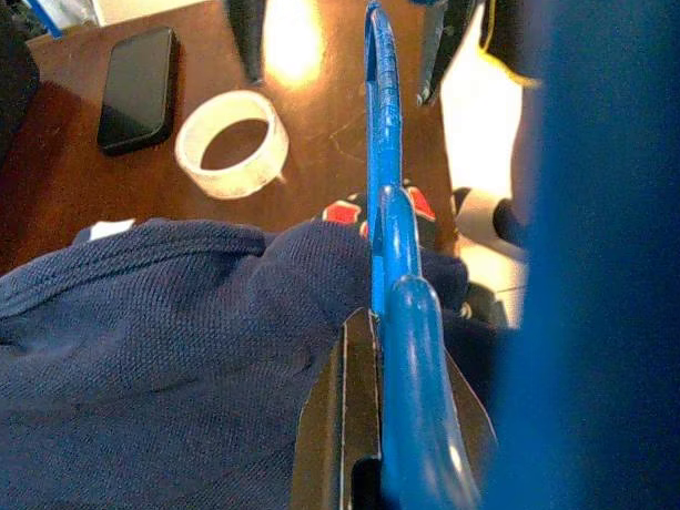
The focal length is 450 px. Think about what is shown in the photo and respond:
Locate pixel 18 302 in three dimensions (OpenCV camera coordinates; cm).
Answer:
(-8.2, 1.2, 11.6)

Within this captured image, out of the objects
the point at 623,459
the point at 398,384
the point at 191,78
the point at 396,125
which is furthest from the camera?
the point at 191,78

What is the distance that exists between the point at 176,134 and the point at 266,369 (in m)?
0.36

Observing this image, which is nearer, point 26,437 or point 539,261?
point 539,261

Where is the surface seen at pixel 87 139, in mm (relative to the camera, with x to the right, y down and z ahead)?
(-245, -113, 443)

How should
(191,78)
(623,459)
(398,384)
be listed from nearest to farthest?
(623,459) → (398,384) → (191,78)

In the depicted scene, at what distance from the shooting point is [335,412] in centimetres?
6.3

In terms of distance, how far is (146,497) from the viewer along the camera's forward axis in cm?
10.7

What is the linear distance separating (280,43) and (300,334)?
1.326 ft

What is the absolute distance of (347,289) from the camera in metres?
0.11

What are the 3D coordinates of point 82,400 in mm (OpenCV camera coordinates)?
(-59, 34, 106)

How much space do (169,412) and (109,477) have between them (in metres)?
0.02

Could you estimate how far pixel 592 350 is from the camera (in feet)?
0.10

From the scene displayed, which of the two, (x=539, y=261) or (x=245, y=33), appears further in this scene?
(x=245, y=33)

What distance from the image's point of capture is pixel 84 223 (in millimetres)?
389

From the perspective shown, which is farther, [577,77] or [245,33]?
[245,33]

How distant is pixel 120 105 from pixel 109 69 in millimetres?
70

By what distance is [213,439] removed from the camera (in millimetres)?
105

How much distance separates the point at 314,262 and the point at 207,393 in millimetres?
40

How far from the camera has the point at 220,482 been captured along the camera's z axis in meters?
0.11

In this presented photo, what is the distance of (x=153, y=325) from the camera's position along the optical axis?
0.352ft

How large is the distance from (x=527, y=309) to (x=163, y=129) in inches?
16.32

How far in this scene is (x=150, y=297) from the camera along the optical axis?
109 millimetres
